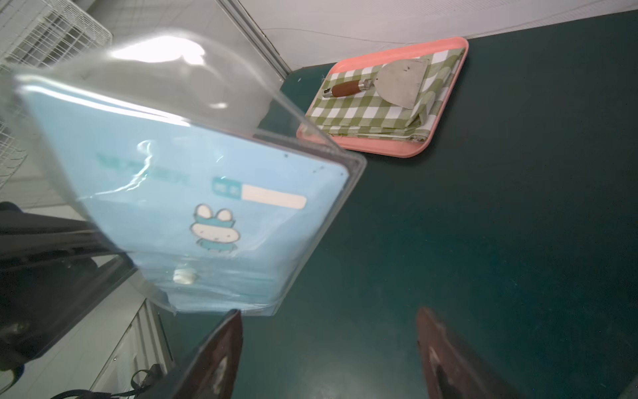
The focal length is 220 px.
point 298,372 z distance from camera ... 29.5 cm.
point 139,377 distance from lens ... 47.1 cm.
sensor-to-point 484,147 distance ... 28.9 cm.
Euclidean point 484,147–point 346,332 ... 28.3 cm.
3D dist point 139,377 to point 298,372 ... 42.2 cm.
farthest of point 401,154 and point 577,170 ... Point 401,154.
point 346,332 observed depth ... 28.3 cm.
